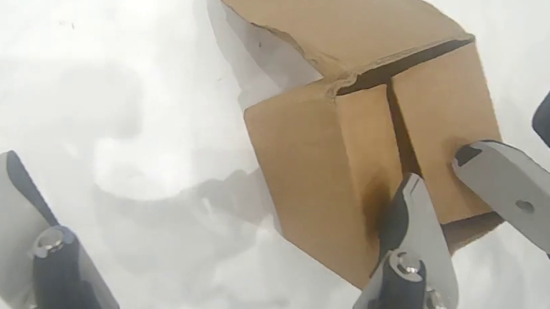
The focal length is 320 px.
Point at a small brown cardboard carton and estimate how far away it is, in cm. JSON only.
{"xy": [400, 96], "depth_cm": 12.7}
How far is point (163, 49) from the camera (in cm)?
17.3
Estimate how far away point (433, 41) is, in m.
0.125
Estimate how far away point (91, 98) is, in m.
0.163
